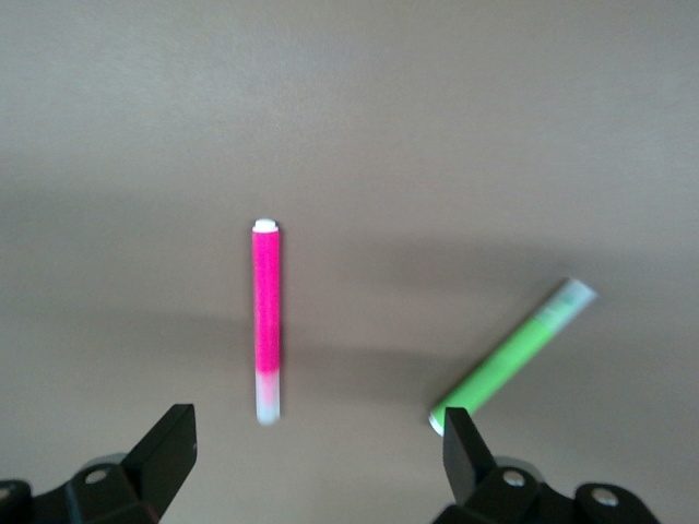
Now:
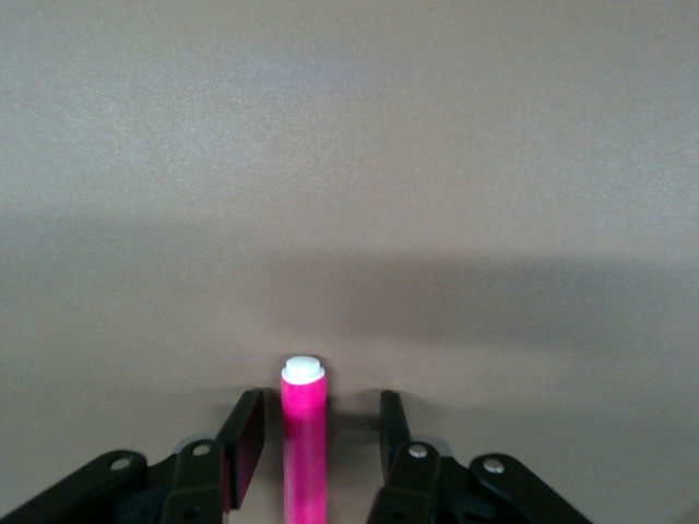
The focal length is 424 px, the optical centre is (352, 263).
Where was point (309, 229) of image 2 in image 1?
[269, 141]
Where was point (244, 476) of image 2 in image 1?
on the gripper
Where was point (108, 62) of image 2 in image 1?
[146, 33]
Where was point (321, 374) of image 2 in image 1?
[276, 229]
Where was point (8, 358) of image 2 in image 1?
[86, 218]
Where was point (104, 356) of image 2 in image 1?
[145, 218]
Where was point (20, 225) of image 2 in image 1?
[93, 134]
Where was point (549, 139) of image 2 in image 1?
[413, 87]
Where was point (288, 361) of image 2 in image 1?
[257, 221]
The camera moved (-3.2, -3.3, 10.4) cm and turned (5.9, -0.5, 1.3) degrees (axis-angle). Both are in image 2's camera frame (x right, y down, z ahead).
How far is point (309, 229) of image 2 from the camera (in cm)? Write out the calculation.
Same point in image 1: (269, 141)
Lens distortion: small
Without the rotation = (269, 141) rotated by (-5.9, 0.5, -1.3) degrees = (273, 189)
Parallax in y = 189 − 229 = -40 px
Pixels from centre = 189 − 263 = -74 px
Depth = (focal length × move down − pixels from centre × move ahead) ÷ parallax = (424 × (-3.3) − (-74) × 10.4) ÷ (-40) = (-1399.2 − (-769.6)) ÷ (-40) = -629.6 ÷ (-40) = 15.7 cm
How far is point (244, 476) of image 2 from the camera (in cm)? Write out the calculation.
Same point in image 1: it moves with the camera, so can't triangulate
Estimated depth ≈ 13.3 cm
